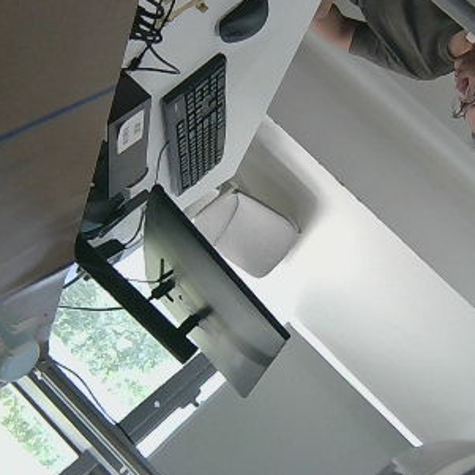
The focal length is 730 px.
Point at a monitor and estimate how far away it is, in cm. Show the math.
Position in the image: (209, 300)
Edges: (144, 228), (266, 368)
Apparent size = √((266 - 144)² + (368 - 228)²) = 186 px
True size ≈ 31.8 cm
Depth = focal length × true size / apparent size = 730 × 31.8 / 186 = 124.8 cm
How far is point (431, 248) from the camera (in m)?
2.49
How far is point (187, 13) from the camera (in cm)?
110.9
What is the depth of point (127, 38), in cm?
81.7
